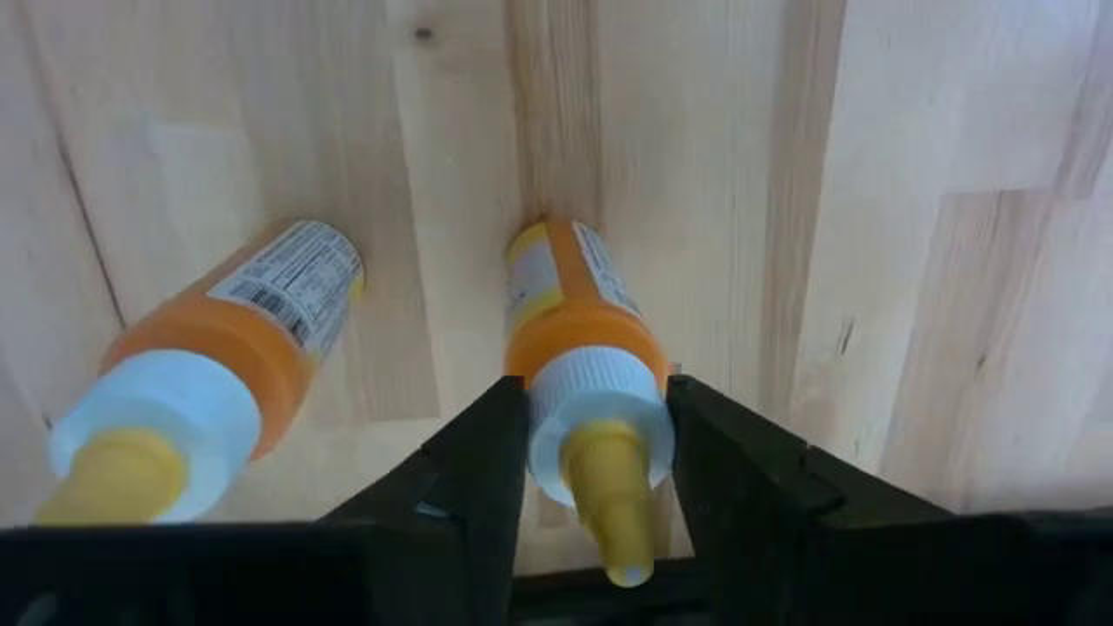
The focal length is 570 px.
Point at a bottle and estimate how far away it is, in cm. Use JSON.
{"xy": [186, 407], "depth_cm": 9.0}
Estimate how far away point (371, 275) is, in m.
0.178
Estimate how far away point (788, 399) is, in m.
0.215
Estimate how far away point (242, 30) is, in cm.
14.9
